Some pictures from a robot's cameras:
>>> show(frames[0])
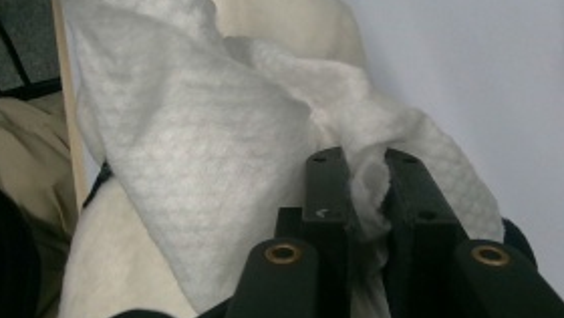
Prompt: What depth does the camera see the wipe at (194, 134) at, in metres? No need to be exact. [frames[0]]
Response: 0.10

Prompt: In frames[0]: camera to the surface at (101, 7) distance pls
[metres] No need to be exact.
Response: 0.10

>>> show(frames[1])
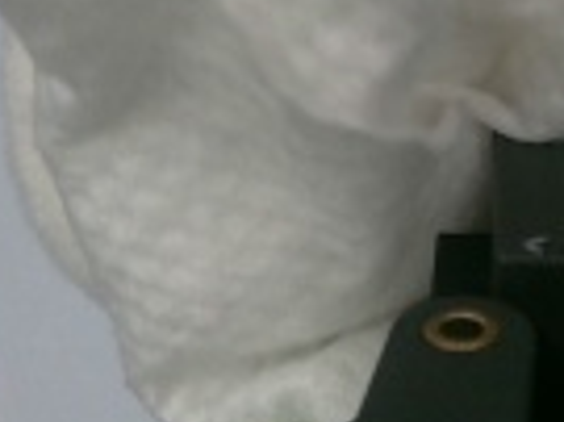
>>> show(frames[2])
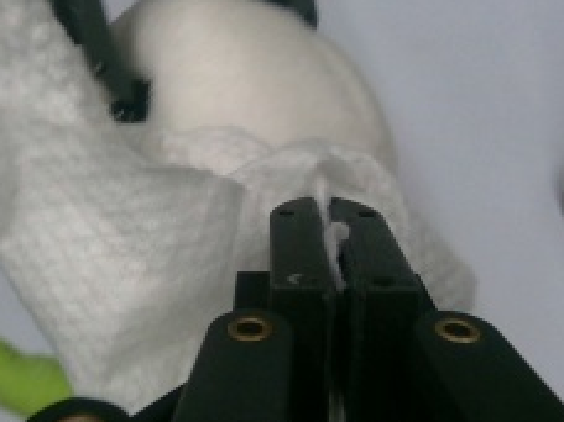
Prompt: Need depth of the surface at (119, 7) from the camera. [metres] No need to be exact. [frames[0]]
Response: 0.10

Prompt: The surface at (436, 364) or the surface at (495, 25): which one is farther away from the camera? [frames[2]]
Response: surface at (495, 25)

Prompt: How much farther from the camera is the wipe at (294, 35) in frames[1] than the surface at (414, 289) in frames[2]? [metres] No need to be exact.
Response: 0.02

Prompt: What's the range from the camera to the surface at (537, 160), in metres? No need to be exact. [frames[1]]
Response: 0.09

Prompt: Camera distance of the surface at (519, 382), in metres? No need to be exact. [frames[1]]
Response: 0.06

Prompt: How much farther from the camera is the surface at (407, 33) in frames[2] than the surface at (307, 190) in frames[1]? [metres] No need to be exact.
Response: 0.24

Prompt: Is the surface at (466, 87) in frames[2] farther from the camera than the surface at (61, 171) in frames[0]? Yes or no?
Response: no

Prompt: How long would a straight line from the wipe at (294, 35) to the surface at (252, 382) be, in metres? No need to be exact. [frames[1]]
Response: 0.04

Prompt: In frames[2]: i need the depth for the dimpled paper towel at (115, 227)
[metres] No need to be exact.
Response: 0.10

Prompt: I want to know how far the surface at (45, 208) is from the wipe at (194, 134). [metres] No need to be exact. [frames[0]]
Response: 0.33

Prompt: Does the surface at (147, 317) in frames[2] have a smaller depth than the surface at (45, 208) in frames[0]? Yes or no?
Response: yes

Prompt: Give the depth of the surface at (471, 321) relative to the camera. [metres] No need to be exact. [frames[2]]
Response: 0.07

